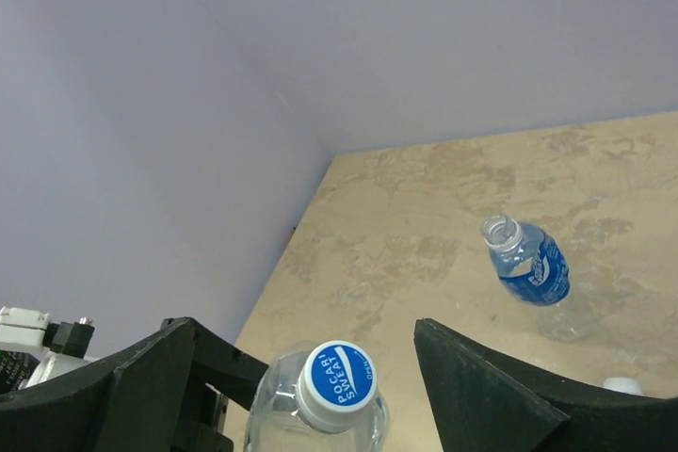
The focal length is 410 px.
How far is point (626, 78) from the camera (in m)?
0.531
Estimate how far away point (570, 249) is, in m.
0.514
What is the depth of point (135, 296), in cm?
72.4
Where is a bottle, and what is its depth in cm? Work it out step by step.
Pixel: (528, 261)
Edge pixels: (509, 291), (566, 262)
Apparent size = sqrt((566 - 509)^2 + (291 - 262)^2) = 64 px
Physical size: about 6.2 cm
Depth = focal length * physical size / apparent size = 410 * 6.2 / 64 = 39.7 cm
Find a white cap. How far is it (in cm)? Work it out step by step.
Pixel: (337, 381)
Edge pixels: (303, 370), (369, 403)
Apparent size = sqrt((369 - 303)^2 + (403 - 370)^2) = 74 px
Physical size: about 3.1 cm
Depth = focal length * physical size / apparent size = 410 * 3.1 / 74 = 17.2 cm
